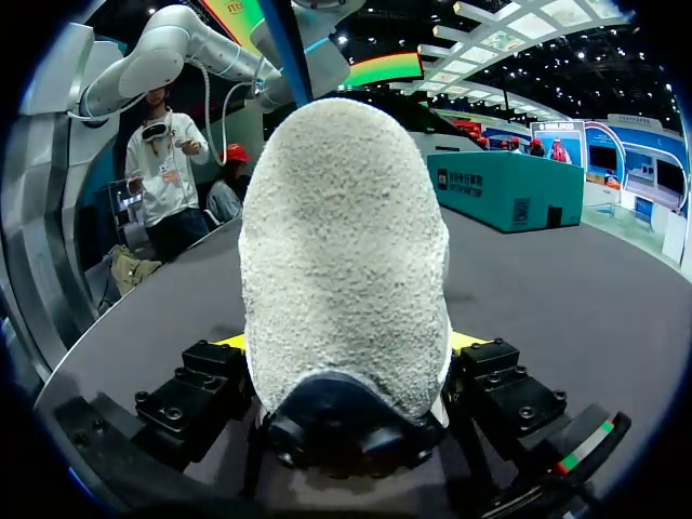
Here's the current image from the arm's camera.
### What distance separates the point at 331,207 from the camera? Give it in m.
About 0.062m from the camera.

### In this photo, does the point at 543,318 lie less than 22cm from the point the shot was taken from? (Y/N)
Y

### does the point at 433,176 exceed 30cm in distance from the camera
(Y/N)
Y

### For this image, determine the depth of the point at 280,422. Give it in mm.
That's 47mm.

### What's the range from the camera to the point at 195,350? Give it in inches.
It's 2.6in away.

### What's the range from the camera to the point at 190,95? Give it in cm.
I'd say 198.7cm.

